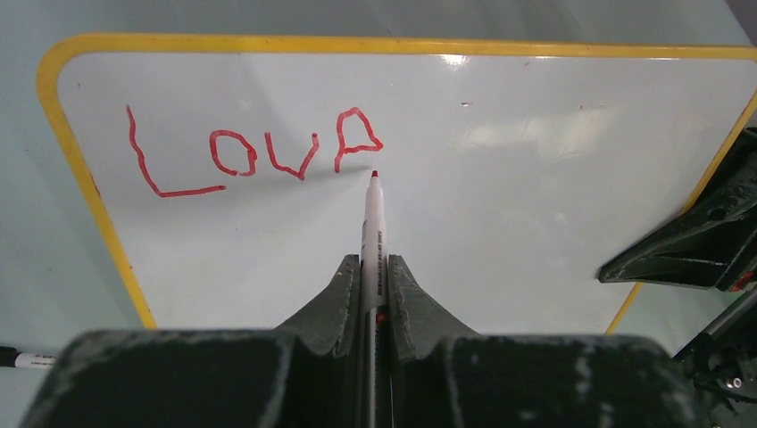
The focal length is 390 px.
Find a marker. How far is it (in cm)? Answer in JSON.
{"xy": [32, 361], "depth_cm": 29.2}
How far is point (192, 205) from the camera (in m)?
0.185
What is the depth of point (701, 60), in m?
0.193
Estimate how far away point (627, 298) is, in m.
0.303
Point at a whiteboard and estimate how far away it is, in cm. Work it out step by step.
Position in the image: (540, 152)
Endpoints: (78, 179), (695, 192)
Apparent size = √((695 - 78)² + (192 - 179)²) = 617 px
Actual size ≈ 34.7 cm
Depth = focal length × actual size / apparent size = 390 × 34.7 / 617 = 21.9 cm
